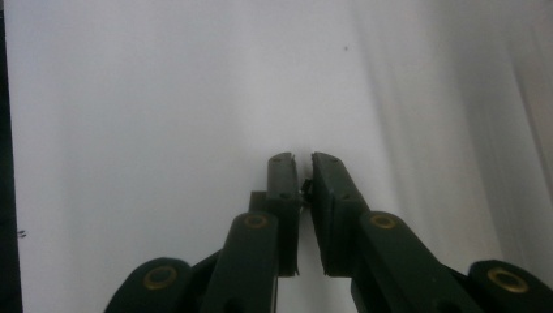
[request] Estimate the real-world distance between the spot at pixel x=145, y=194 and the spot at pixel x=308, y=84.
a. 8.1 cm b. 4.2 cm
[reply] a
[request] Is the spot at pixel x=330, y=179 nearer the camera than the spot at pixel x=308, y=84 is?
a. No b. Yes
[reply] b
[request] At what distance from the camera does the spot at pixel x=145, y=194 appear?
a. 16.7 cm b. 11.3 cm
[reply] b
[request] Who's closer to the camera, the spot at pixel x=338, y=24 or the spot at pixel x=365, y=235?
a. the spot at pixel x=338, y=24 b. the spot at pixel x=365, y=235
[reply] b
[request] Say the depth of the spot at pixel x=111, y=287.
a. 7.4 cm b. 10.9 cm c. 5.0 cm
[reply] b
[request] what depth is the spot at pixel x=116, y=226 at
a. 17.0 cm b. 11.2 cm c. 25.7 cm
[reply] b
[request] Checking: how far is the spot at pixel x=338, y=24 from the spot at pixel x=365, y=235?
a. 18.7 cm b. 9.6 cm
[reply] b
